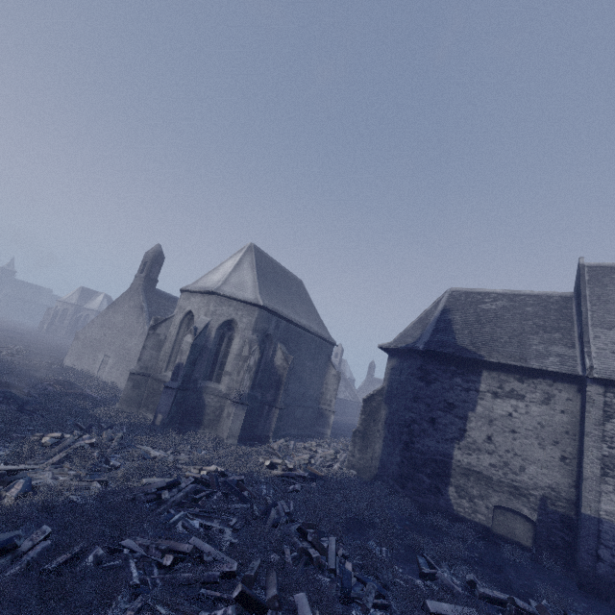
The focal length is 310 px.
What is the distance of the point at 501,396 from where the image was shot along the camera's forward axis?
13.2 metres

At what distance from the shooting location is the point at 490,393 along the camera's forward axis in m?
13.4

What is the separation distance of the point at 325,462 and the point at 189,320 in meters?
11.1

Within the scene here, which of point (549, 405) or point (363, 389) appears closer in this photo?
point (549, 405)

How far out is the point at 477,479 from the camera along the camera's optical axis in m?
12.7

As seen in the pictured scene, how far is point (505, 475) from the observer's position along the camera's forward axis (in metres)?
12.3

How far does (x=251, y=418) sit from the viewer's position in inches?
703

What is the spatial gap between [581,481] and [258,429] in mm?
14553

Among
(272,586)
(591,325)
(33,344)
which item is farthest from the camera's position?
(33,344)

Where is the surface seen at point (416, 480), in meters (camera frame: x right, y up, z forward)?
(4.88, -7.76, 13.76)

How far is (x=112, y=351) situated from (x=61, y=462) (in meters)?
20.2

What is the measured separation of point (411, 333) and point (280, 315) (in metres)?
7.90

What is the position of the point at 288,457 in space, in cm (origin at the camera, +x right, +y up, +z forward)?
(-91, -734, 1500)

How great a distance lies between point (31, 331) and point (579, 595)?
85.2 meters

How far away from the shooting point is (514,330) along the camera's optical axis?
576 inches

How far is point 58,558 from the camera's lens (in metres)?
5.19

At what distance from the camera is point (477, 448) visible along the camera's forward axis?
13.0m

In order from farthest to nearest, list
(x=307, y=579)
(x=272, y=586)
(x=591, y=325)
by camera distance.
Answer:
(x=591, y=325) → (x=307, y=579) → (x=272, y=586)

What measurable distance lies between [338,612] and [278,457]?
9.74 metres

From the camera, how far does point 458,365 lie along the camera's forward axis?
14.4m

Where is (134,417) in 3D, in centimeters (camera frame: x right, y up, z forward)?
(-861, -546, 1526)

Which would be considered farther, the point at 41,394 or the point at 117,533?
the point at 41,394

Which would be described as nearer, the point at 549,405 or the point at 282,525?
the point at 282,525
